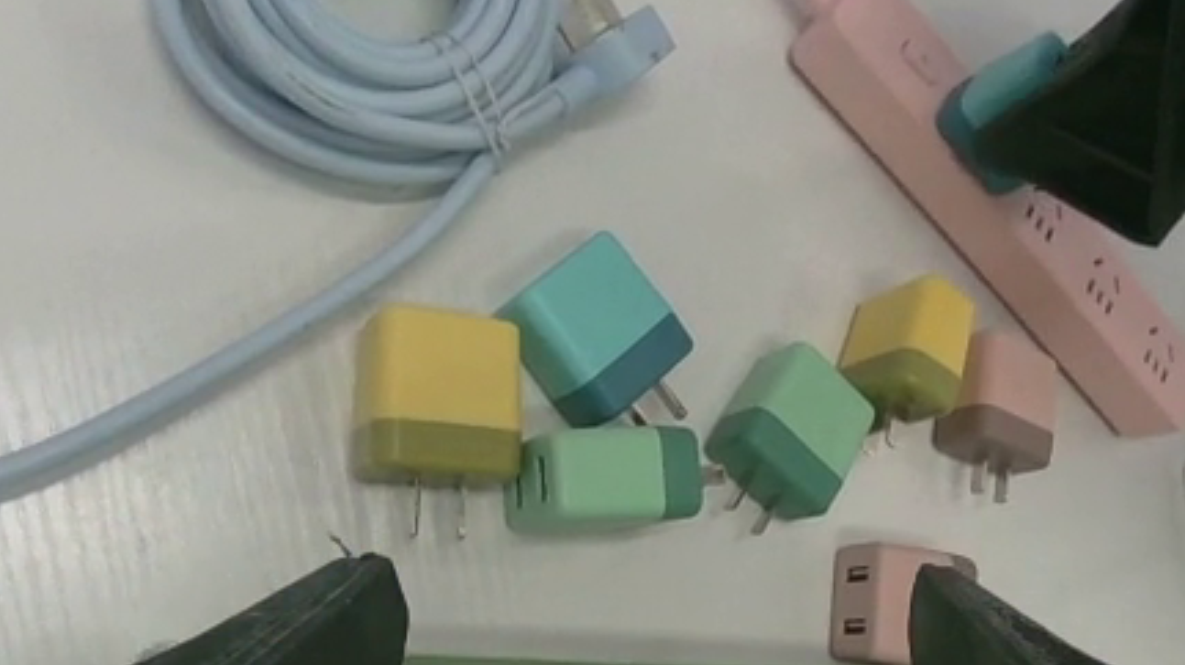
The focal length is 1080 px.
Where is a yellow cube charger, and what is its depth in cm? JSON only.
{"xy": [908, 339], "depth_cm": 36.1}
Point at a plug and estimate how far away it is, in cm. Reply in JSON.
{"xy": [993, 430], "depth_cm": 39.5}
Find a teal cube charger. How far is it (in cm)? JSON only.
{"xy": [603, 339], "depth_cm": 31.2}
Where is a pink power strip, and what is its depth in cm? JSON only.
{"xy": [867, 53], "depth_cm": 38.1}
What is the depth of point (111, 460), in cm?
26.4
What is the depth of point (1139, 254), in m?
0.50
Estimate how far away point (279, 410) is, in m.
0.29
